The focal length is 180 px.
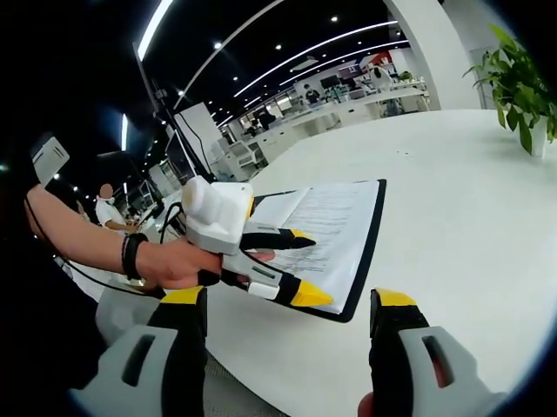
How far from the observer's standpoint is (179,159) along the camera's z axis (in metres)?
0.65

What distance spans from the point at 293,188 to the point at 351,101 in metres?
2.93

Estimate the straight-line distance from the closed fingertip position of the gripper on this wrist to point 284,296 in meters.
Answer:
0.07

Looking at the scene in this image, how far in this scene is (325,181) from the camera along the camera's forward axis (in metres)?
0.50

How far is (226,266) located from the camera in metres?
0.18

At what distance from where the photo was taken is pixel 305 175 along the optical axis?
2.010 ft

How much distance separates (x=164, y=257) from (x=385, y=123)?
3.202ft

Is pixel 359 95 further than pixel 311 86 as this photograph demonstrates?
No

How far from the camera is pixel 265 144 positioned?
2939 mm

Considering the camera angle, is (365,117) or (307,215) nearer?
(307,215)

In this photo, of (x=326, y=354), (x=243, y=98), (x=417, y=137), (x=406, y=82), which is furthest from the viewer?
(x=243, y=98)

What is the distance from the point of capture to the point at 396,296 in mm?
105

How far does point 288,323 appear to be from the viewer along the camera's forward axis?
21.0 centimetres

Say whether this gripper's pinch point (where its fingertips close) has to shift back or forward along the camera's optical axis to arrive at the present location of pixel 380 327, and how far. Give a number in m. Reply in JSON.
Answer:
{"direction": "back", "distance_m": 0.036}

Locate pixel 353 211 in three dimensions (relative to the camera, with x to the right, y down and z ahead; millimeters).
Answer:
(128, -2, 329)

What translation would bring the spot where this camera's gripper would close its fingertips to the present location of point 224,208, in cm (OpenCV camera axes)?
(-6.3, -6.5, 4.9)

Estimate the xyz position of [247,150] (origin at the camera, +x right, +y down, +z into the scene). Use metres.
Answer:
(-0.703, -1.157, 3.265)

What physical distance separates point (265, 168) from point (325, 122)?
3259mm

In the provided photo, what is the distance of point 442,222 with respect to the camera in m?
0.20

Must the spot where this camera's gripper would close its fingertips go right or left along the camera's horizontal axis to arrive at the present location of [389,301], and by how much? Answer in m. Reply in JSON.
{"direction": "right", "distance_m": 0.068}

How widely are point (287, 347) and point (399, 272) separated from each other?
16.7 cm

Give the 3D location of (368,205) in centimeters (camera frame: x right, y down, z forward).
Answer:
(15.7, -1.3, 32.2)

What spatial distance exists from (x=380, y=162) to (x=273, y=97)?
18.960 ft

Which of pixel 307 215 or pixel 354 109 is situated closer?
pixel 307 215

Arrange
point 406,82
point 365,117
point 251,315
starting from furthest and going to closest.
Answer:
point 406,82
point 365,117
point 251,315

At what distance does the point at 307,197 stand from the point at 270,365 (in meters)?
0.37

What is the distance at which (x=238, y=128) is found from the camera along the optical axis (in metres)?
5.13
